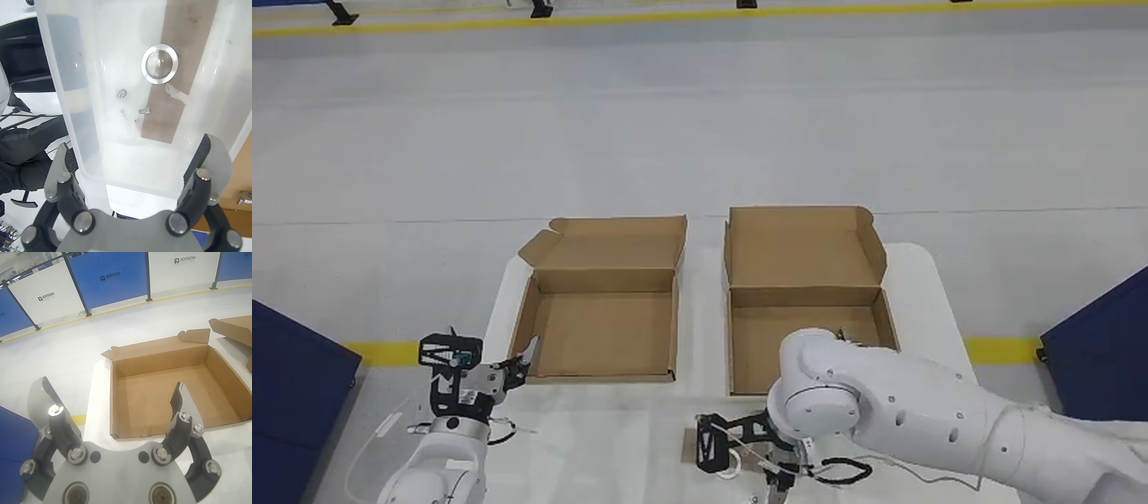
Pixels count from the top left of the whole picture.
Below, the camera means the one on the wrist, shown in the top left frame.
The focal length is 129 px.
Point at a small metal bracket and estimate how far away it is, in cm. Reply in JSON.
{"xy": [249, 197], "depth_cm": 26.7}
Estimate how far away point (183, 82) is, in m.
0.194
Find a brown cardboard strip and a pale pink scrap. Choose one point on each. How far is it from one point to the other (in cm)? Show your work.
Brown cardboard strip: at (167, 112), depth ≈ 22.3 cm
Pale pink scrap: at (178, 95), depth ≈ 20.5 cm
Difference across the image ≈ 2.7 cm
Depth difference = 22.3 − 20.5 = 1.8 cm
Distance = √(difference across the image² + depth difference²) = √(2.7² + 1.8²) = 3.2 cm
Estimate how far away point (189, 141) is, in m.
0.247
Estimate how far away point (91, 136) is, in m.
0.282
